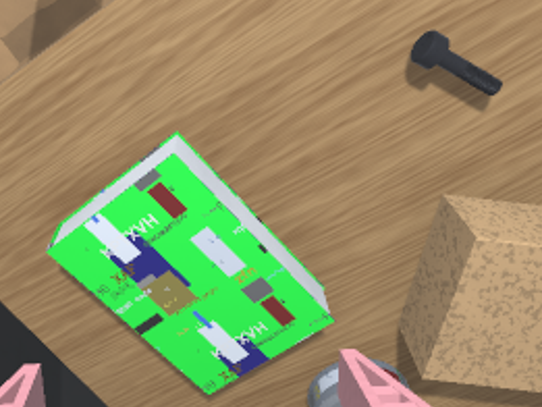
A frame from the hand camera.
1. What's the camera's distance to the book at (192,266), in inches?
15.1 in.
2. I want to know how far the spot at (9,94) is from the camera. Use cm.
33.8 cm.
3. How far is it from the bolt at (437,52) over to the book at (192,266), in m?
0.213 m.
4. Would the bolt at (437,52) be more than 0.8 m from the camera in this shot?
No.
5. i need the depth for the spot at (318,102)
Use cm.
36.7 cm.
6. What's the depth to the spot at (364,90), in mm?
366 mm.
